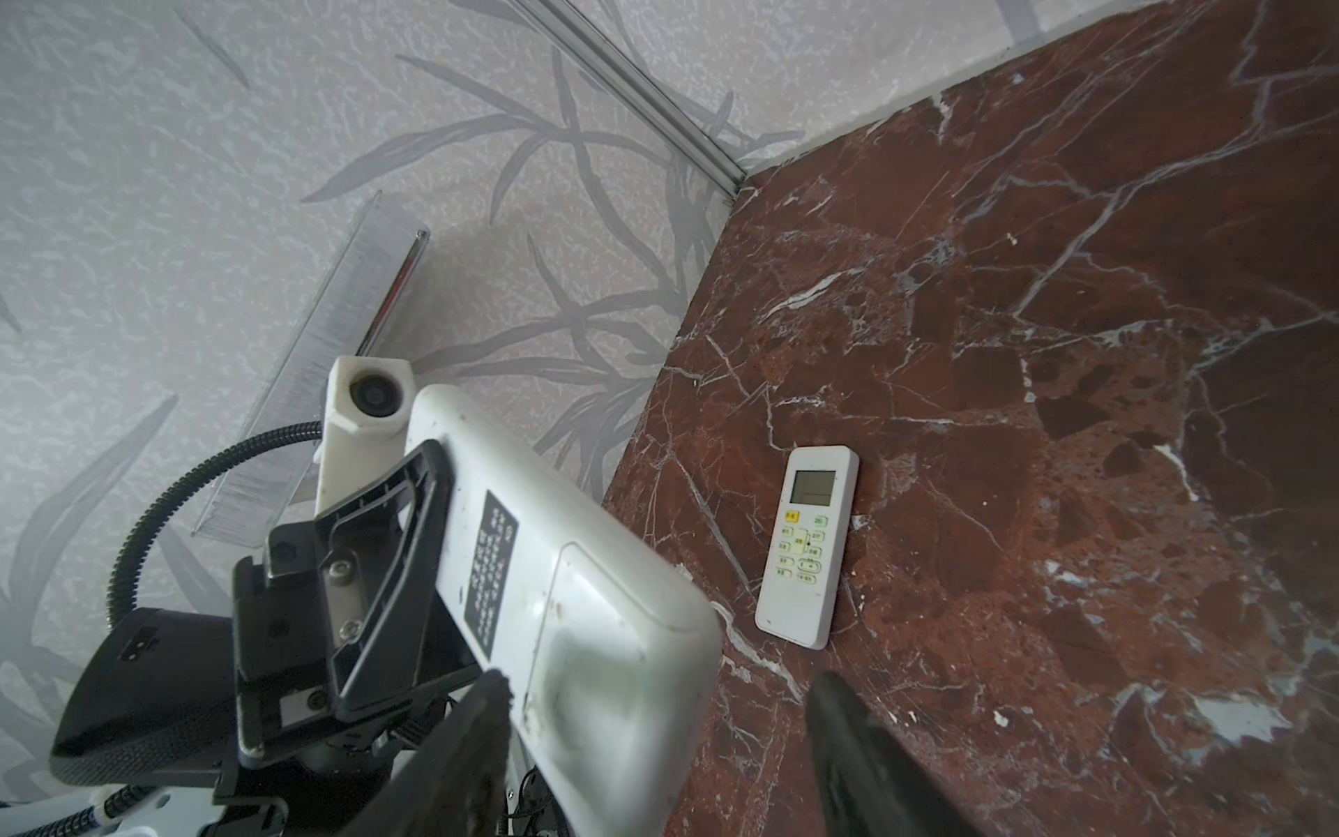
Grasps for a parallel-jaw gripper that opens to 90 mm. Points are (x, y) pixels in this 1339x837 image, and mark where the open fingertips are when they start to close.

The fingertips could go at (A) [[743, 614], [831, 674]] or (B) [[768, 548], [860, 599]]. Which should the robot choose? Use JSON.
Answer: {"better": "B", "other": "slips"}

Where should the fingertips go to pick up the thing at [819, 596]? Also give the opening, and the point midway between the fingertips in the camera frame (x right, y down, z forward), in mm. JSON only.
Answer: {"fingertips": [[769, 534], [867, 552]], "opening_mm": 86, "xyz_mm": [118, 82, 344]}

